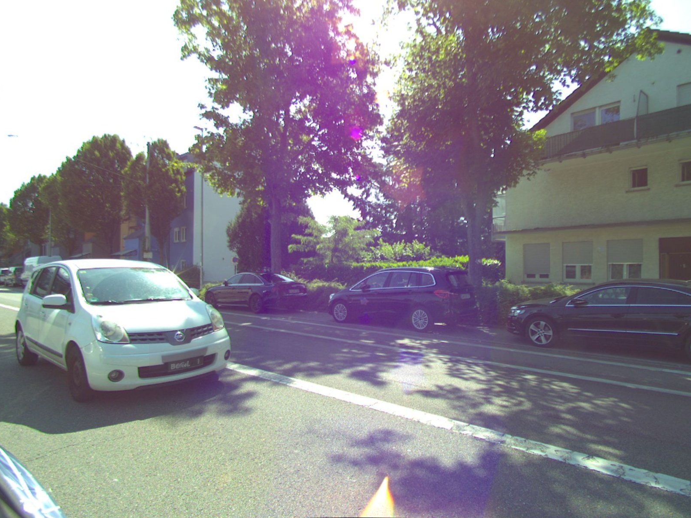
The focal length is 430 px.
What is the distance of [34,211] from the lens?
5292 cm

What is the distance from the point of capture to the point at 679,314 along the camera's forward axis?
7.18 m

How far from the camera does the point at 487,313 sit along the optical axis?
39.2ft

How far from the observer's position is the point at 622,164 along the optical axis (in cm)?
1663

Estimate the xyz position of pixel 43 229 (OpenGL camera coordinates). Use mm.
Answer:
(-36916, 3519, -53882)

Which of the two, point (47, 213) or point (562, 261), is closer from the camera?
point (562, 261)

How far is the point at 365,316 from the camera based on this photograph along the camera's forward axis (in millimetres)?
12073

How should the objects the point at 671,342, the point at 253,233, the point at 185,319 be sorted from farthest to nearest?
the point at 253,233 → the point at 671,342 → the point at 185,319

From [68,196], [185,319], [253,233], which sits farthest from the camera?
[68,196]

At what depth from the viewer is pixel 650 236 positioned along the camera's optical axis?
1587 cm

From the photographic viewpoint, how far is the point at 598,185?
56.8 feet

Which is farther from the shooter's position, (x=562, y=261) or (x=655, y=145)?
(x=562, y=261)

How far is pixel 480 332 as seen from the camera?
10.6m

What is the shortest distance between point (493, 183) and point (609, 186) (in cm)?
762

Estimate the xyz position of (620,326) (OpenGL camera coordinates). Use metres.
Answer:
(5.05, -1.20, -7.77)

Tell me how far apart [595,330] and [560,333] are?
25.3 inches

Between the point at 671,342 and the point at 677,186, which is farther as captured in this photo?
the point at 677,186

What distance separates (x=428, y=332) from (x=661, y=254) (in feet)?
36.0

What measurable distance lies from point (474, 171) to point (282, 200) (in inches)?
380

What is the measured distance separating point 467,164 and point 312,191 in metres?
10.3

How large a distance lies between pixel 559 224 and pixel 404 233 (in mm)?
24433

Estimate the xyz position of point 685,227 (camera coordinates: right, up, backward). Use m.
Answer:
(12.16, 1.11, -15.03)

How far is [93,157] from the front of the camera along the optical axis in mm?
39262
